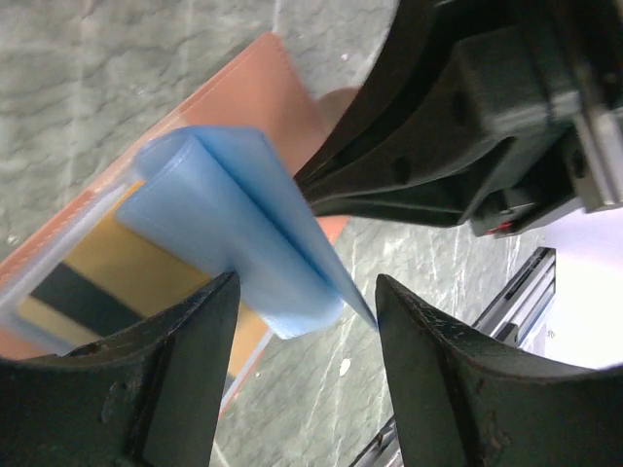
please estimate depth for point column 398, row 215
Roughly 163 mm.

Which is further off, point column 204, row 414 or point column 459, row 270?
Point column 459, row 270.

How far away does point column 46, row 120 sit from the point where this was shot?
Roughly 117 mm.

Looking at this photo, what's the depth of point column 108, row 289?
Roughly 125 mm.

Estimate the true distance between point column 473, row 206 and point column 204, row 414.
Roughly 106 mm.

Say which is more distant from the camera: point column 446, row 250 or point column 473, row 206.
Point column 446, row 250.

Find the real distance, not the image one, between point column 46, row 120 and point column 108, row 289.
Roughly 56 mm.

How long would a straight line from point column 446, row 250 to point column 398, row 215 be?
Roughly 173 mm.

